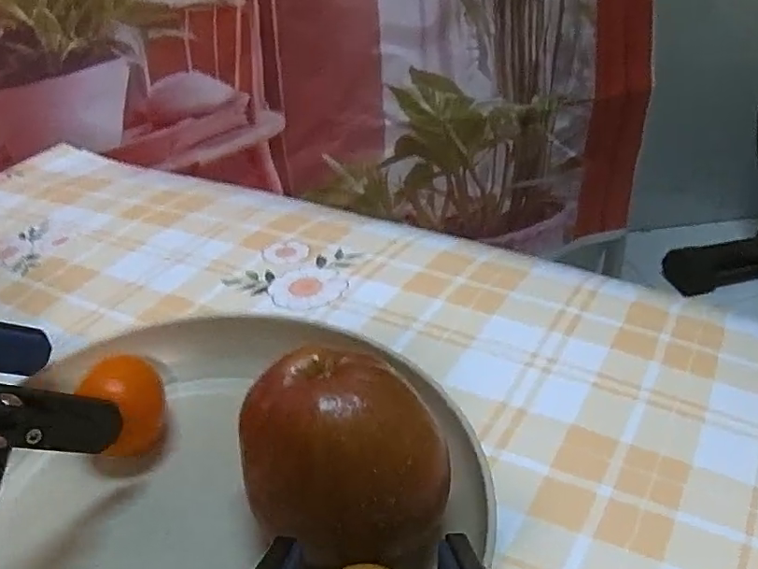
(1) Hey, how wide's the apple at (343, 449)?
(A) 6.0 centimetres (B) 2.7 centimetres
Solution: A
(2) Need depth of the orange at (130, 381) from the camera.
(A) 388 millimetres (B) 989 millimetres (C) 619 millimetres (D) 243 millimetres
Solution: D
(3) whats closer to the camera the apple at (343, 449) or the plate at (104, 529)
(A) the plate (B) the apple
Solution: B
